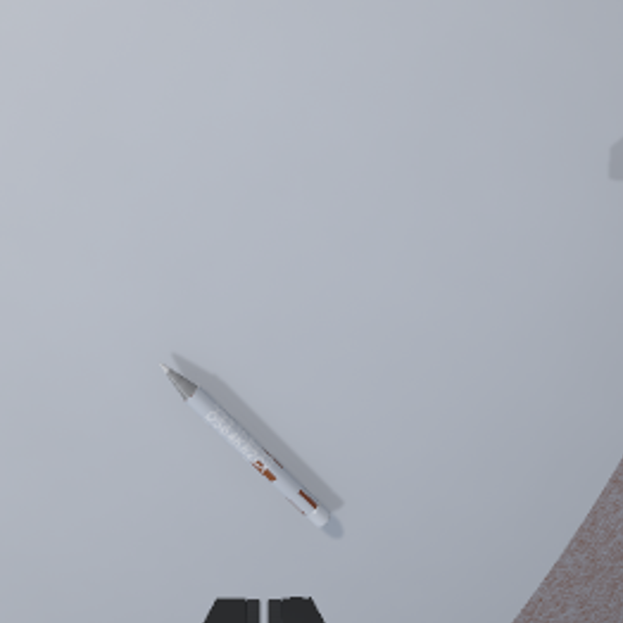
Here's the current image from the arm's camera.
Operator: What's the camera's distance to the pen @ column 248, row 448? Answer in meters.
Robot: 0.199 metres
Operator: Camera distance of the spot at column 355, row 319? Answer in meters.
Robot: 0.197 metres
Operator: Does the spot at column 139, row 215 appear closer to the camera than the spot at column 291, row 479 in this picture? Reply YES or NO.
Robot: YES
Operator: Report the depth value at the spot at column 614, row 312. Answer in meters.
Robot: 0.208 metres
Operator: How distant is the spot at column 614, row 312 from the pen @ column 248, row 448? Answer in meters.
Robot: 0.156 metres
